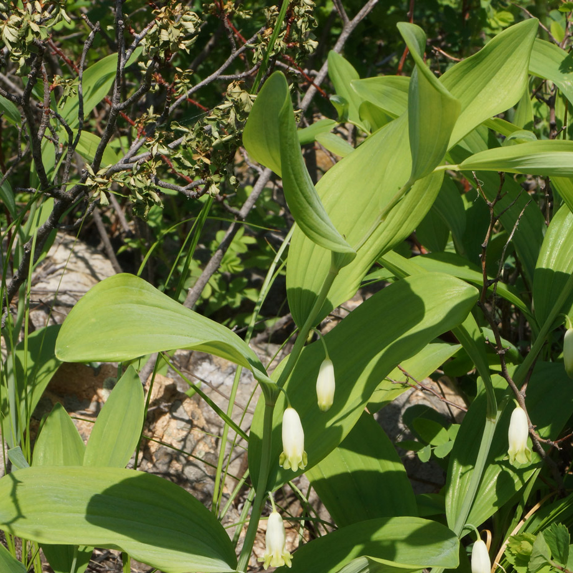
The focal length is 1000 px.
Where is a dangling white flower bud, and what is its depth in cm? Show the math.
Pixel: (293, 441)
Opposite edges: (289, 407), (295, 471)
Apparent size = sqrt((295 - 289)^2 + (471 - 407)^2) = 64 px
True size: about 2.2 cm
Distance from the camera = focal length * true size / apparent size = 1000 * 2.2 / 64 = 34.4 cm
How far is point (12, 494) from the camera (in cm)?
35.7
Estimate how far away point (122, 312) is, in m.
0.33
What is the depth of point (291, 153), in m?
0.31
